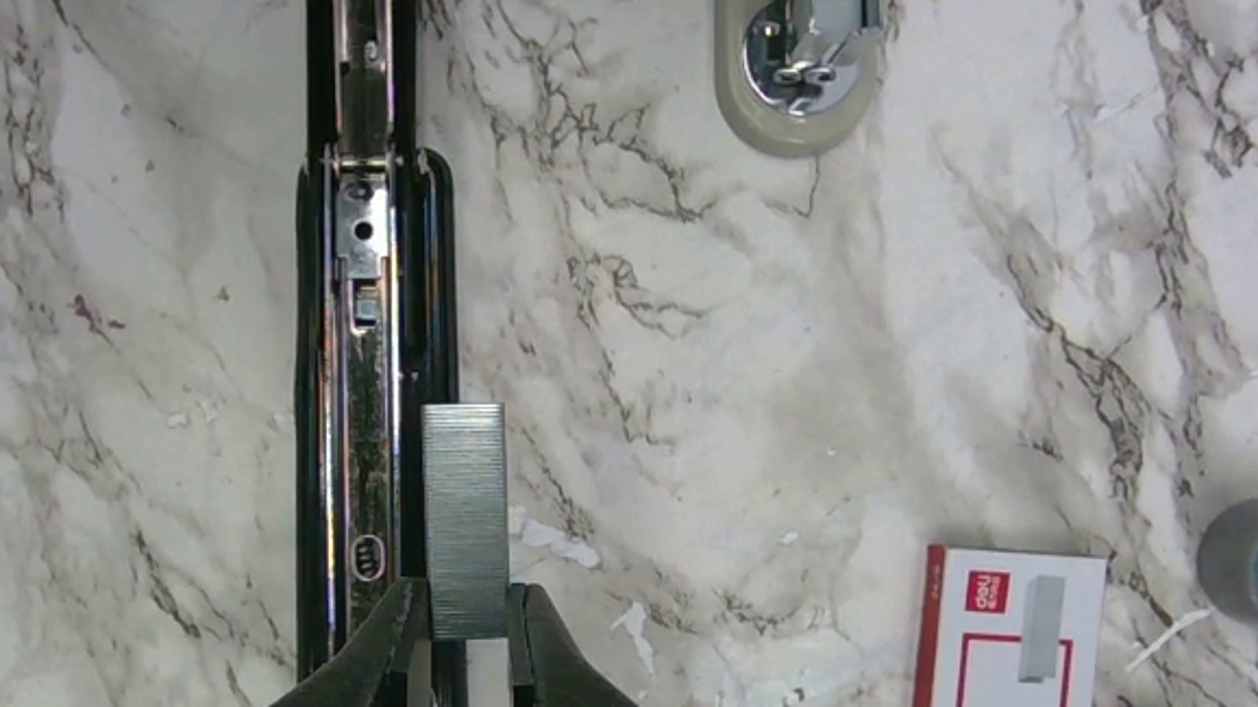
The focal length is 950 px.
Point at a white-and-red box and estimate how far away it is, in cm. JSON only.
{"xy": [1008, 651], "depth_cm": 22.5}
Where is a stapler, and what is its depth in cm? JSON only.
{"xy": [358, 325], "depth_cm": 20.6}
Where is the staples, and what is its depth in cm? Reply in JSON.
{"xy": [464, 501], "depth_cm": 14.4}
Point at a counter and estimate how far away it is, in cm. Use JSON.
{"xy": [18, 390], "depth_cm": 23.6}
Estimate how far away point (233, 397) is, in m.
0.23
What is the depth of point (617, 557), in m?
0.24
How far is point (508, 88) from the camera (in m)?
0.23
